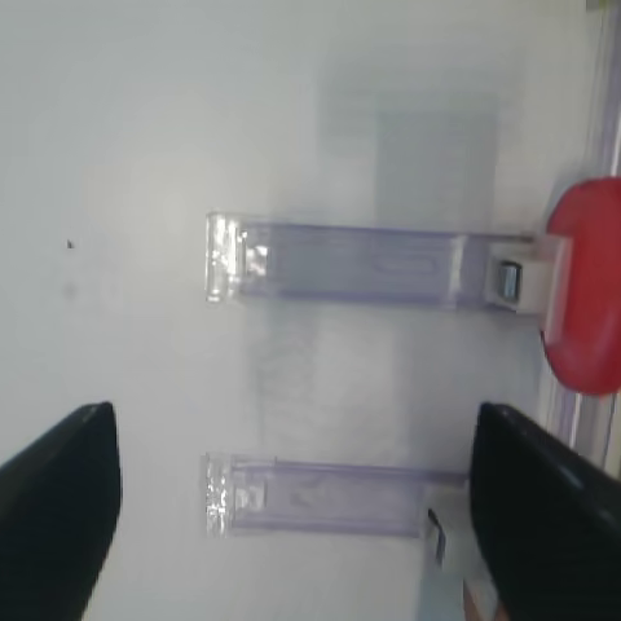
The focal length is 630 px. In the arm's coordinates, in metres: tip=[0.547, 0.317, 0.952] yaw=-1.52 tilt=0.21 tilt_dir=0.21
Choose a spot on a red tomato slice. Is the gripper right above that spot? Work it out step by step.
Red tomato slice: at (602, 286)
Where the gripper would land: (301, 281)
Gap right in the picture: about 0.108 m
Gap up in the picture: about 0.009 m
Picture right, in the arm's axes = (cos(yaw), sin(yaw)) = (cos(-1.52), sin(-1.52)) = (0.051, -0.999)
Picture up, in the arm's axes = (-sin(yaw), cos(yaw)) = (0.999, 0.051)
Move = gap right * picture right + gap up * picture up = 0.108 * (0.051, -0.999) + 0.009 * (0.999, 0.051) = (0.014, -0.107) m
Goal = tip + move = (0.547, 0.317) + (0.014, -0.107) = (0.561, 0.210) m
Length of the move = sqrt(0.014^2 + (-0.107)^2) = 0.108 m
Lined up (within 0.02 m)? 0.108 >= 0.02, so no
